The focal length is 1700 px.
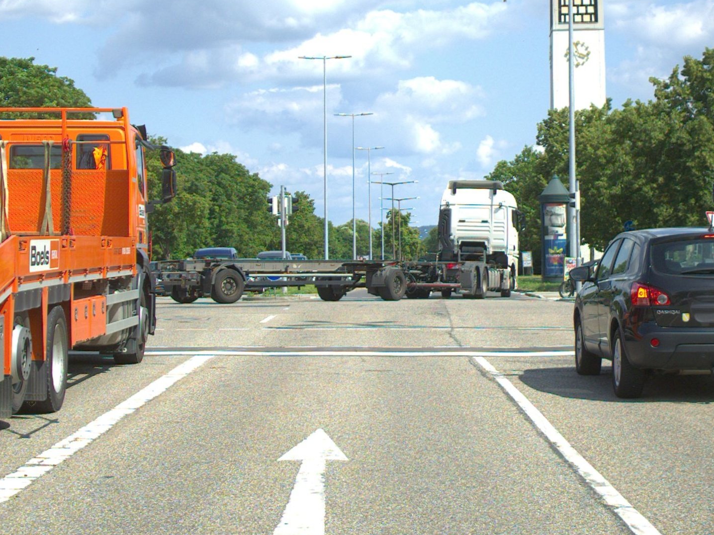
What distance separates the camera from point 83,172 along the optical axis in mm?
19551

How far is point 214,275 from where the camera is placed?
43.0 metres

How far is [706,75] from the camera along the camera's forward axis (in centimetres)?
7136

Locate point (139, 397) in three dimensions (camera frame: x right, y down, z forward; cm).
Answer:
(-207, 124, 1625)

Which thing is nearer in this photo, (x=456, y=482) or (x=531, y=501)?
(x=531, y=501)

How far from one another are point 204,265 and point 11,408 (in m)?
30.7

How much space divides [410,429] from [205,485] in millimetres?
3219

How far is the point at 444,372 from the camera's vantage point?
61.8ft

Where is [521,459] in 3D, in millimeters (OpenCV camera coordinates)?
(1124, 1300, 11608)

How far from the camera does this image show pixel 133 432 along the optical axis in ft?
44.0

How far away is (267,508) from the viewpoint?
31.0ft

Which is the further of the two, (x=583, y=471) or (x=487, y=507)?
(x=583, y=471)

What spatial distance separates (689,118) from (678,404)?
189ft

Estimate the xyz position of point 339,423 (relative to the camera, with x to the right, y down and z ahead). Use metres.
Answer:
(-0.14, 1.26, 13.80)

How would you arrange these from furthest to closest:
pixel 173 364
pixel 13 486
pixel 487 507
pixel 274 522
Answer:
1. pixel 173 364
2. pixel 13 486
3. pixel 487 507
4. pixel 274 522

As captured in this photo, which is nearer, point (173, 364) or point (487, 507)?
point (487, 507)

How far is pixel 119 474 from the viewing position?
1097 centimetres

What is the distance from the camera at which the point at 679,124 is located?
70.8m

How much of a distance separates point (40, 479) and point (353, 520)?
99.1 inches

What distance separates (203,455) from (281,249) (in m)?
32.4

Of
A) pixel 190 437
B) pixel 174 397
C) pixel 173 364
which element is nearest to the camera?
pixel 190 437

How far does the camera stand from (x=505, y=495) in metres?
9.97

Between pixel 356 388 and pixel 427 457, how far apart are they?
220 inches
